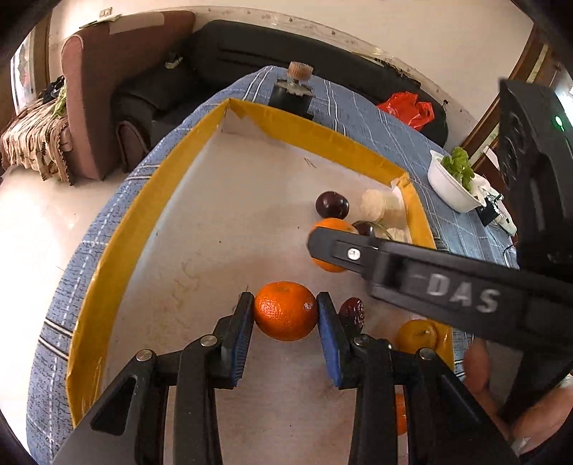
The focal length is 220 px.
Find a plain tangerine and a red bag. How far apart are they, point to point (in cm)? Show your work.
Plain tangerine: pixel (285, 307), depth ≈ 10.2 cm
Red bag: pixel (400, 105), depth ≈ 83.3 cm
Offset across the image ≈ 91.0 cm
Depth offset = 83.3 - 10.2 = 73.1 cm
Distance = √(offset across the image² + depth offset²) = √(91.0² + 73.1²) = 116.7 cm
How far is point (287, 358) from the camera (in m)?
0.123
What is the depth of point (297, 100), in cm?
25.5
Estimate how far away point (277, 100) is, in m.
0.259
